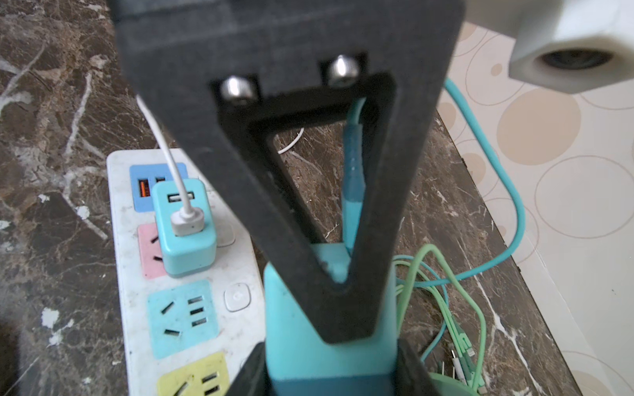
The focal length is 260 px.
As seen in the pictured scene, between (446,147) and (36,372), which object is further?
(446,147)

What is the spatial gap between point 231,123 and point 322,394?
2.95 inches

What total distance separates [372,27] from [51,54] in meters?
0.308

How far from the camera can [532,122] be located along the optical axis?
38.0 cm

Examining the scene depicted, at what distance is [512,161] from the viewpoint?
1.329ft

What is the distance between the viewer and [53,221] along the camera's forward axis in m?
0.182

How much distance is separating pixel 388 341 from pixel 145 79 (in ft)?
0.272

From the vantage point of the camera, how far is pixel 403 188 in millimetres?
58

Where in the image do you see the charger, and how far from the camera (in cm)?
(185,232), 14.8 cm

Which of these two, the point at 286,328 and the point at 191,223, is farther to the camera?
the point at 191,223

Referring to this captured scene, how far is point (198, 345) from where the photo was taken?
15.5 centimetres

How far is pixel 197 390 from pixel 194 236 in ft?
0.258

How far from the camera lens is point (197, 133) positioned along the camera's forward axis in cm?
5.0

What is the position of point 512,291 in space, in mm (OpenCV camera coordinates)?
(263, 118, 334)

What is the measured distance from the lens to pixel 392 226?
0.202ft

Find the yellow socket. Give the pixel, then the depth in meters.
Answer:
(194,391), 0.145 meters

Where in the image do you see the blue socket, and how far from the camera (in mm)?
(181, 317), 158 mm

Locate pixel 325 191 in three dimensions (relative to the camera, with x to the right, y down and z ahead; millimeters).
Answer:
(10, -6, 284)

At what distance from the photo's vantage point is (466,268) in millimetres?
319

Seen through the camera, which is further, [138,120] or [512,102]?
[512,102]
